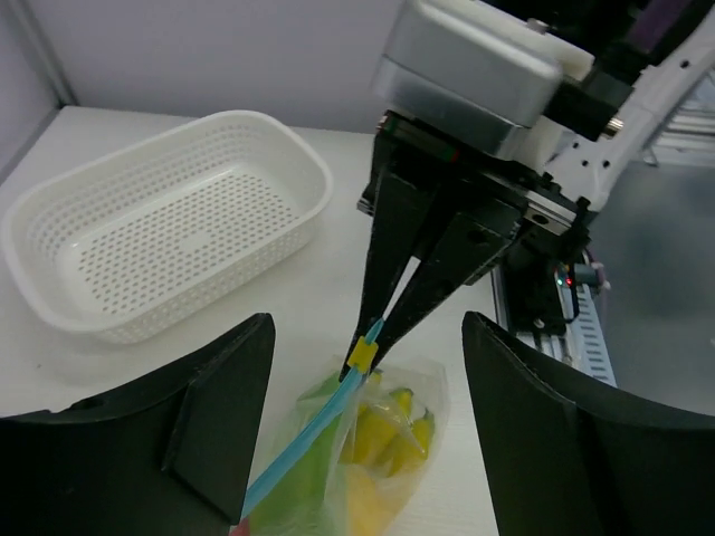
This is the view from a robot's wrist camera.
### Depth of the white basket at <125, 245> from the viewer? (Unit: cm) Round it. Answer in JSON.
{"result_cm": 57}

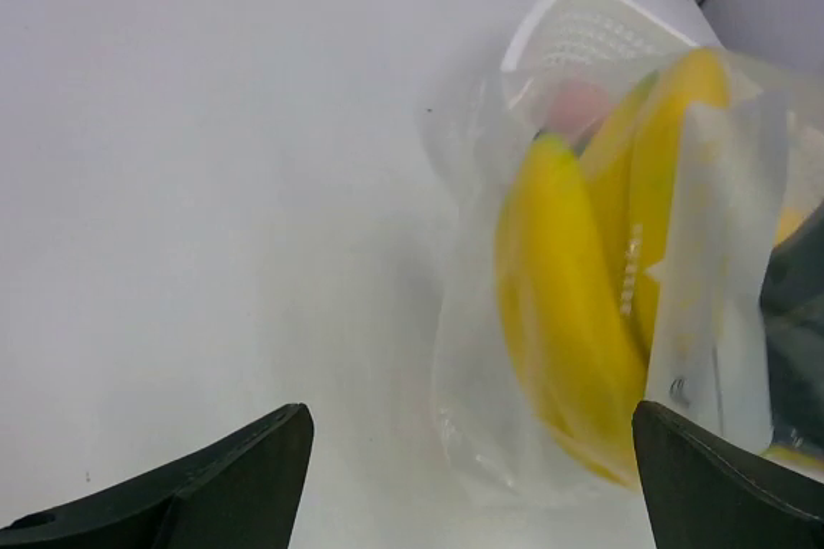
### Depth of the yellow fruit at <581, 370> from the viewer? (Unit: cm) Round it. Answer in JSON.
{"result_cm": 21}

